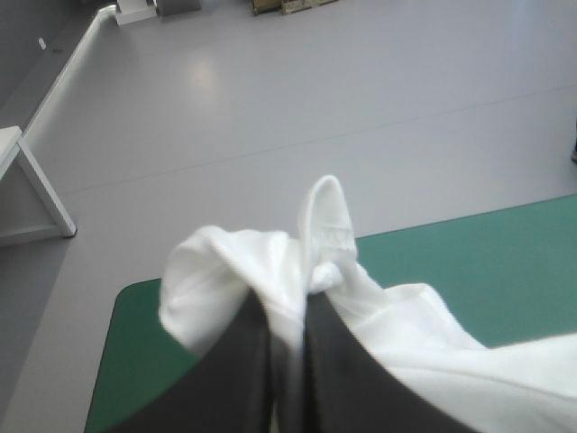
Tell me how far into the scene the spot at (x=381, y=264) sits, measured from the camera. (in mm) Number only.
774
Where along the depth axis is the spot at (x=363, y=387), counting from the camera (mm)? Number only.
70
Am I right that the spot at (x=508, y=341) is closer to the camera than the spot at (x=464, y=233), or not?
Yes
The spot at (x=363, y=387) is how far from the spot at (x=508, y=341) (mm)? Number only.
656
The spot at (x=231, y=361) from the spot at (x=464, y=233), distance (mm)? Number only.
796
